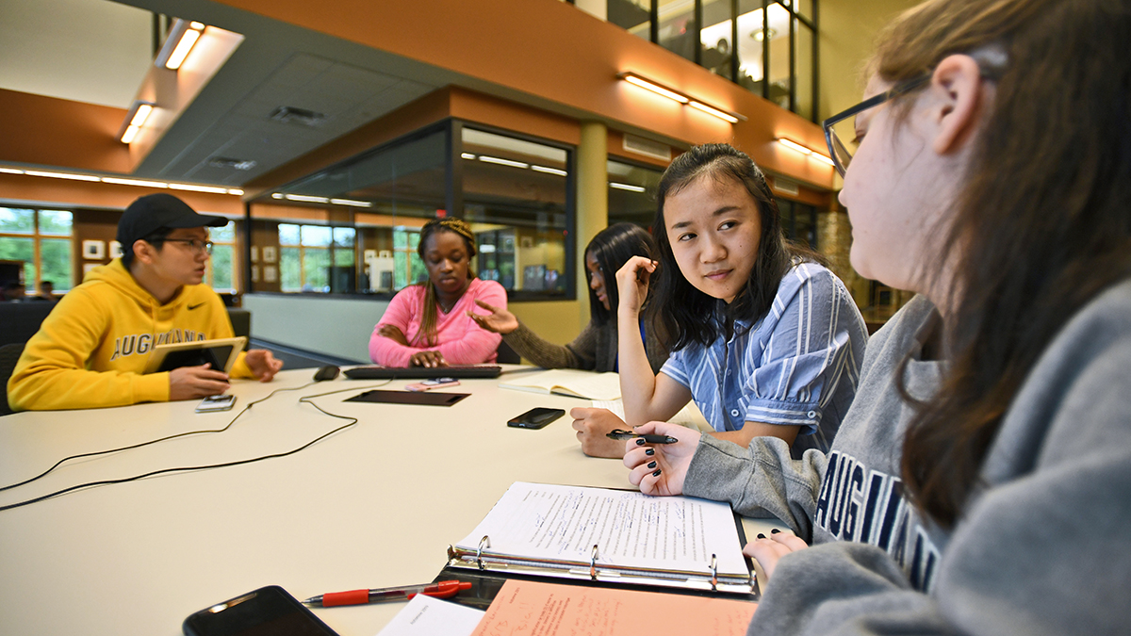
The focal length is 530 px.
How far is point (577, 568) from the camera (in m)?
0.612
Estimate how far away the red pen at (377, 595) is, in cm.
57.9
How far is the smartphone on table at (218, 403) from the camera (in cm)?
153.0
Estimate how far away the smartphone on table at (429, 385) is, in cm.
186.3
